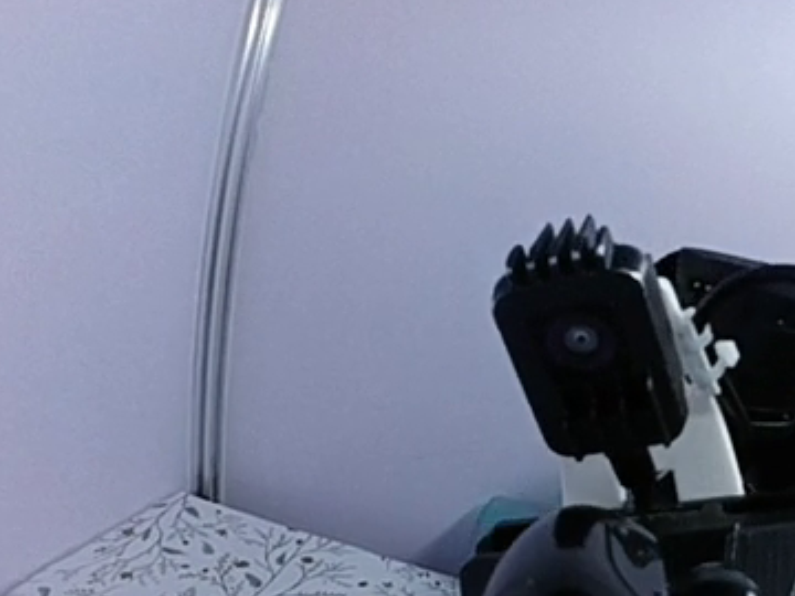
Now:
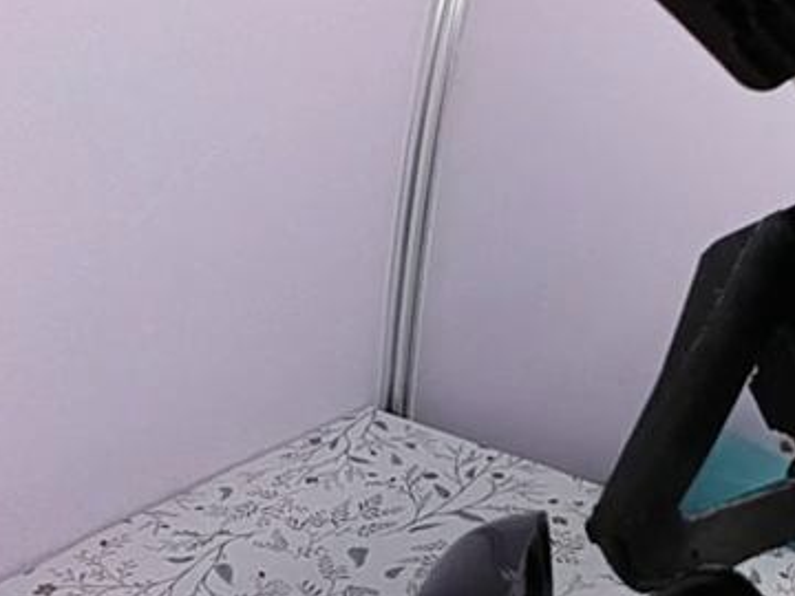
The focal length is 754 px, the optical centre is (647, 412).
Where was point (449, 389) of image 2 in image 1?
[257, 472]
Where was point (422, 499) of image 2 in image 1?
[235, 590]
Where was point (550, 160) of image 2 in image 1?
[346, 239]
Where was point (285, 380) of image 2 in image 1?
[95, 472]
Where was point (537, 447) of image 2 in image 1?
[346, 525]
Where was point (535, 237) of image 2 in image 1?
[333, 317]
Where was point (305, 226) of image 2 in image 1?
[107, 315]
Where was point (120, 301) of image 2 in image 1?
out of view
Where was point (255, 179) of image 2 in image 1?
[55, 272]
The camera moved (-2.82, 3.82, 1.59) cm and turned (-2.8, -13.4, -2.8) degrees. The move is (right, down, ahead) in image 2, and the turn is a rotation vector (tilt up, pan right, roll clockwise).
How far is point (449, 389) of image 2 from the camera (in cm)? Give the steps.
Match in image 1: (257, 472)
Lens distortion: too large to triangulate
Depth: about 92.9 cm
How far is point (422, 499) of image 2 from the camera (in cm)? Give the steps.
Match in image 1: (235, 590)
Lens distortion: too large to triangulate
Depth: about 72.2 cm
